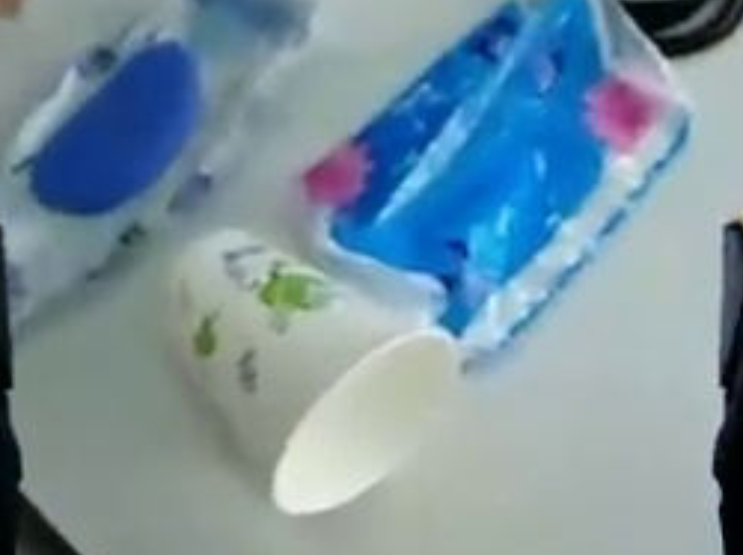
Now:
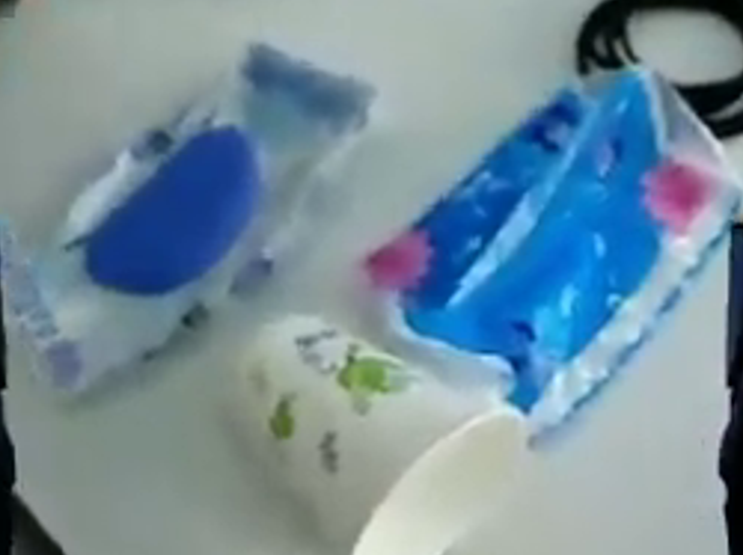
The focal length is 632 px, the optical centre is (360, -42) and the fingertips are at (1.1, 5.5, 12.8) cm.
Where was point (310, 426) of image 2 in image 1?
[231, 343]
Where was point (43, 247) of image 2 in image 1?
out of view
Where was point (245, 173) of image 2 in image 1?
[186, 89]
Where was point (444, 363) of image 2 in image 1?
[371, 280]
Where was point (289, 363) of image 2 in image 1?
[213, 279]
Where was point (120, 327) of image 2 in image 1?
[63, 249]
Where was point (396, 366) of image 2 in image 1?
[320, 282]
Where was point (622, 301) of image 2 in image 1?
[562, 222]
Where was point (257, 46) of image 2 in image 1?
out of view
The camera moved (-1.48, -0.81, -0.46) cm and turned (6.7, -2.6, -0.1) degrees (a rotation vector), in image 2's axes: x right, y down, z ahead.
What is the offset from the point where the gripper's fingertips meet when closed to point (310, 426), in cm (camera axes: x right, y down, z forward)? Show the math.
In image 1: (231, 343)
Lens distortion: too large to triangulate
Depth by eye ≈ 13.6 cm
Right of the camera ≈ -1.4 cm
Down from the camera ≈ 12.7 cm
From the fingertips = (right, down, depth) − fingertips = (-1.4, 12.7, 13.6) − (1.1, 5.5, 12.8) = (-2.5, 7.2, 0.8) cm
Between the fingers? no
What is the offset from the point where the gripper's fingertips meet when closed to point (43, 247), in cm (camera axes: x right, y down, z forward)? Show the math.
In image 1: out of view, so can't triangulate
Depth by eye ≈ 28.3 cm
Right of the camera ≈ -17.1 cm
Down from the camera ≈ 15.6 cm
From the fingertips = (right, down, depth) − fingertips = (-17.1, 15.6, 28.3) − (1.1, 5.5, 12.8) = (-18.2, 10.1, 15.5) cm
Between the fingers? no
